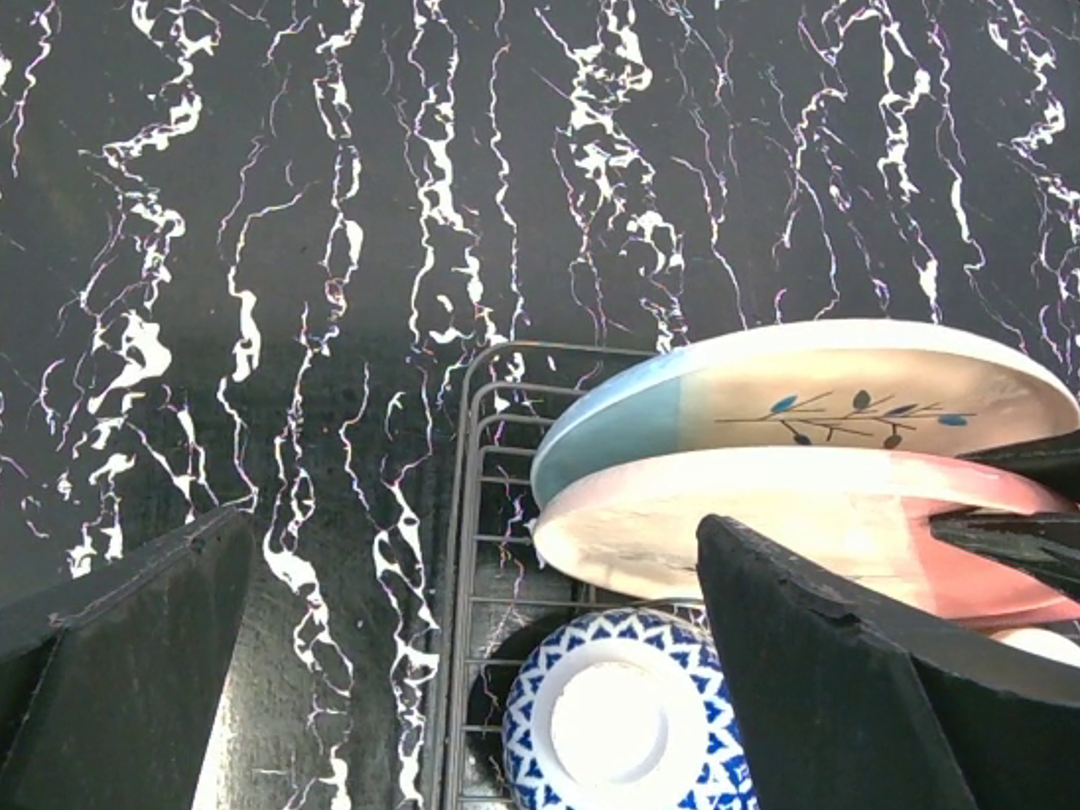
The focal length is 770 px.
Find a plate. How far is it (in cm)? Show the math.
Location: (864, 385)
Edge pixels: (553, 428), (1044, 367)
Size in the image = sqrt((1044 - 553)^2 + (428 - 367)^2) = 495 px
Physical size: about 16.3 cm
Distance = focal length * physical size / size in the image = 770 * 16.3 / 495 = 25.4 cm
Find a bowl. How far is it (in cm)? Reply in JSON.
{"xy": [627, 765], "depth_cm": 28.4}
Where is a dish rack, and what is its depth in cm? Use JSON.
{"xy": [505, 602], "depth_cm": 39.4}
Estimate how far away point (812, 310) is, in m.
0.475
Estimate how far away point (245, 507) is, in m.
0.388
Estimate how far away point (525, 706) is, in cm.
31.9
